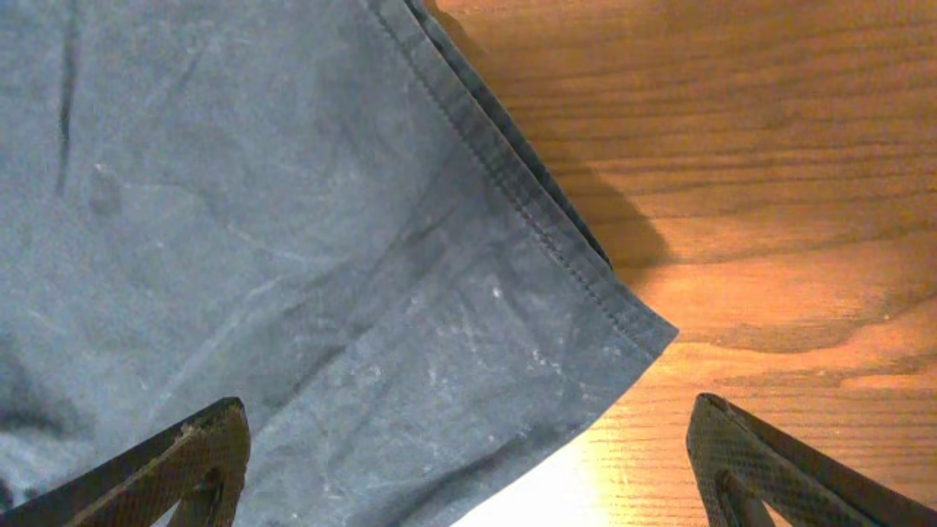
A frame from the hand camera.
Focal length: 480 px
<question>Determine whether the cloth at (297, 242) is within 4 inches of the end-effector fingertips.</question>
<answer>No.</answer>
